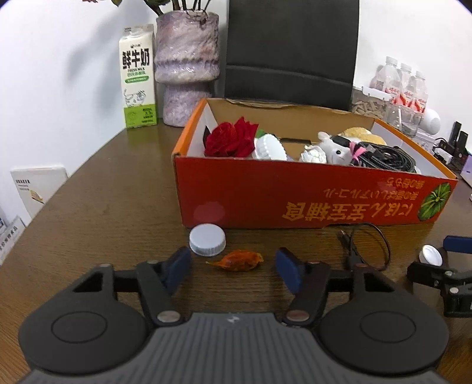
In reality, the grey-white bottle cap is 0.029m wide.
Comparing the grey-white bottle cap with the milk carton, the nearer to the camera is the grey-white bottle cap.
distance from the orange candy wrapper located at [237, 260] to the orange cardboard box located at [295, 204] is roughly 0.065m
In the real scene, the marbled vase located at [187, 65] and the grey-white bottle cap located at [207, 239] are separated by 0.325m, point to point.
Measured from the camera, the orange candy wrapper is 0.155m away.
